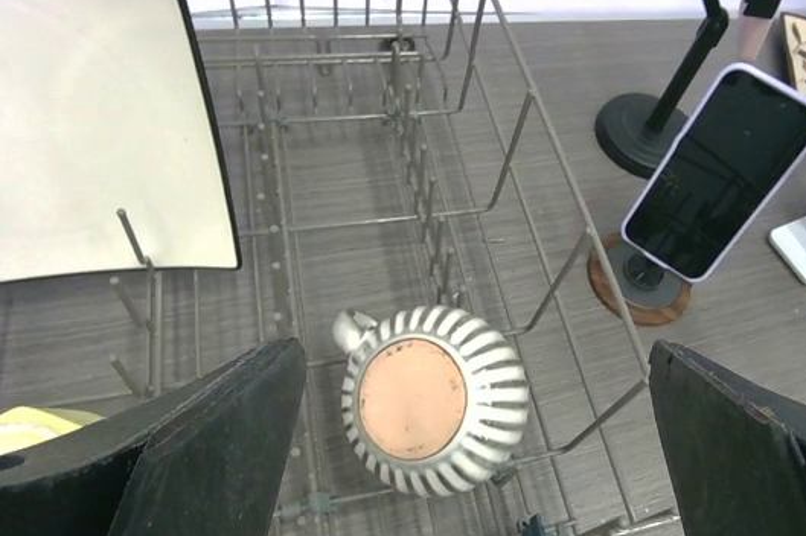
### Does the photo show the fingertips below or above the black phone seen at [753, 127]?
Below.

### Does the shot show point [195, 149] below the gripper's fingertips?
No.

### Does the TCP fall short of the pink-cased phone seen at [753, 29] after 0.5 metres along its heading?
No.

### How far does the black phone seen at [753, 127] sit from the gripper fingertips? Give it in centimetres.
31.8 centimetres.

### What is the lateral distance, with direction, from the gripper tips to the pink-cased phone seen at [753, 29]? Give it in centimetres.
Right: 21.1 centimetres.

